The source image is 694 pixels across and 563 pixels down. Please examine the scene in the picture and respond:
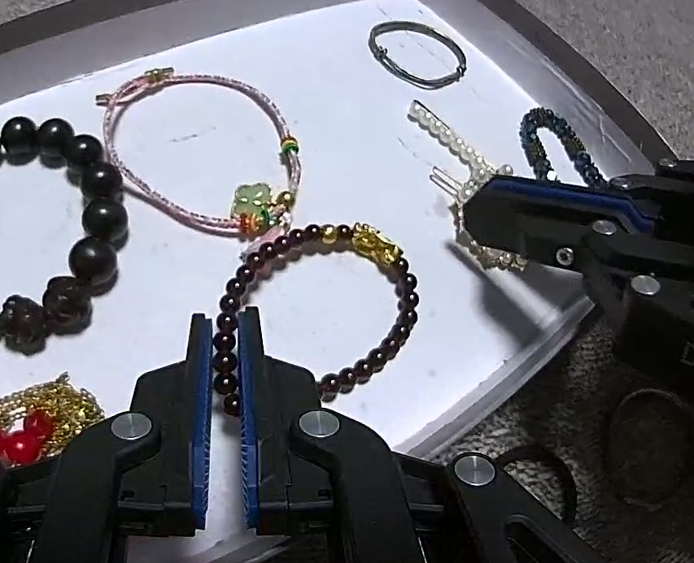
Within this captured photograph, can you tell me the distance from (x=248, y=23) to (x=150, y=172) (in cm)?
9.7

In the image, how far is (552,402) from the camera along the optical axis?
5.91 inches

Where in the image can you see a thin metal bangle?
(416, 51)

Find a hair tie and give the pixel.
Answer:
[538,478]

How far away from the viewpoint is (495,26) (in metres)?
0.226

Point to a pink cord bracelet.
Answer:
(204, 157)

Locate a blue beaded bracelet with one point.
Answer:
[554,149]

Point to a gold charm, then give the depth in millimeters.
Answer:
(377, 247), 159 millimeters

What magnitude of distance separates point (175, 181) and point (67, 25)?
0.080 m

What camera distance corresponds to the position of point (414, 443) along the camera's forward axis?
135 mm

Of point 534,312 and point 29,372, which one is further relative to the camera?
point 534,312

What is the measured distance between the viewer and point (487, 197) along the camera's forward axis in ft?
0.488

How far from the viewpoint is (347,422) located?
0.085m

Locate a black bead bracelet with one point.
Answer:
(17, 230)

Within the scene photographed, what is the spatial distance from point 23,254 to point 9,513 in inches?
4.00

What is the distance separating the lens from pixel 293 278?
15.3cm

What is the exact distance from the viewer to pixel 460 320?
0.522 feet

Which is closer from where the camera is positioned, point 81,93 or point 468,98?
point 81,93

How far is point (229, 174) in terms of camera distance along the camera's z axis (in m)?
0.165

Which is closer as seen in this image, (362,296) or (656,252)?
(656,252)

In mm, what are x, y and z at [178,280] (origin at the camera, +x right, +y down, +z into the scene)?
(-50, 0, 143)

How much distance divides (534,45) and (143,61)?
18.5 cm

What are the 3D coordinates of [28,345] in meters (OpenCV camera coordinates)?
(-0.088, 0.021, 0.121)
